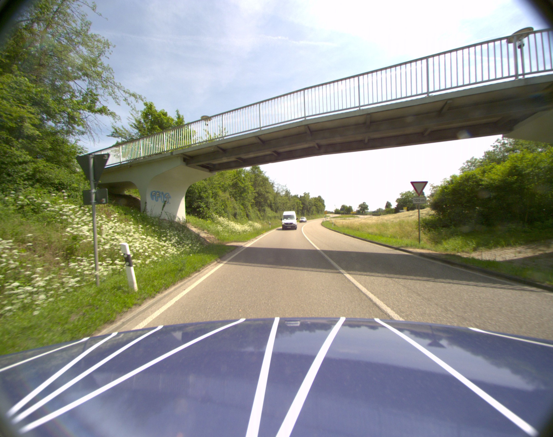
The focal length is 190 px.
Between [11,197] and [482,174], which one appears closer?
[11,197]

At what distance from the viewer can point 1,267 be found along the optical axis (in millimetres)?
3734

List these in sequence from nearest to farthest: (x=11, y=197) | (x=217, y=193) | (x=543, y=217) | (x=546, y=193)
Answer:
(x=11, y=197)
(x=546, y=193)
(x=543, y=217)
(x=217, y=193)

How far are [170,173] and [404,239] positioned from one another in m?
15.1

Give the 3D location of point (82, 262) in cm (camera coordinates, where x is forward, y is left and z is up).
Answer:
(522, 523, -112)

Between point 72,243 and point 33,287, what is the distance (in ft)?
4.50

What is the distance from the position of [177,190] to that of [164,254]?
720 centimetres

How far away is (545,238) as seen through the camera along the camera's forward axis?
7.71 metres

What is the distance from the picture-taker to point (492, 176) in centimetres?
974

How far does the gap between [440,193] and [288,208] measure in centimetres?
6168

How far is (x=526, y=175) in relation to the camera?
8489 mm

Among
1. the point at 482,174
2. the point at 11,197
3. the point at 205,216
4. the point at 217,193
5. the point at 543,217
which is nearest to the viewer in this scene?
the point at 11,197

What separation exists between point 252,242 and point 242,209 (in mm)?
15057

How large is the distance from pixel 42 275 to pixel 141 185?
8.72 m

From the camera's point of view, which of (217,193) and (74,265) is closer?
(74,265)

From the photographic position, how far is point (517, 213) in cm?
950

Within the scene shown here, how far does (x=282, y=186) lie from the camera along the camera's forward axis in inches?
2640

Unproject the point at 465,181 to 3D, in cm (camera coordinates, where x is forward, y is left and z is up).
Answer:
(1062, -1029, 216)

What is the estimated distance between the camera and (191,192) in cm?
1661

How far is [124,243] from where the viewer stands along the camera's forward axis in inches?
231

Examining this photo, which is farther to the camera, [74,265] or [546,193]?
[546,193]

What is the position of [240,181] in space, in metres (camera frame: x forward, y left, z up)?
(29.82, 5.62, 6.01)

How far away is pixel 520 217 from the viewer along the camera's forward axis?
9914 millimetres
